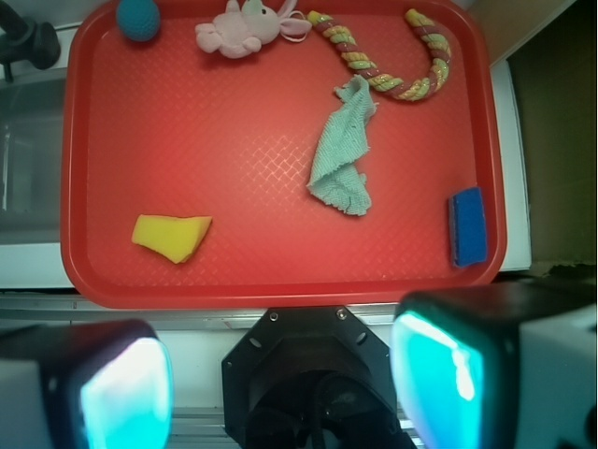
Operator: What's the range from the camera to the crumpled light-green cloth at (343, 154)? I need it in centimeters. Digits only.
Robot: 23.8
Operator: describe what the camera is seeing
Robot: A red tray seen from above holds a pink plush toy, a blue ball, a twisted rope, a light-green cloth, a yellow sponge and a blue sponge, with the gripper's fingers at the bottom edge.
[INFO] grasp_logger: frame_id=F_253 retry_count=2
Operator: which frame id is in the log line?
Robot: F_253
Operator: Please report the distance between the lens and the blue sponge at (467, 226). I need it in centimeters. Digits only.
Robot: 26.4
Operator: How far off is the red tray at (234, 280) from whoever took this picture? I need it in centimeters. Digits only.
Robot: 27.4
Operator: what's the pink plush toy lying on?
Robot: the red tray
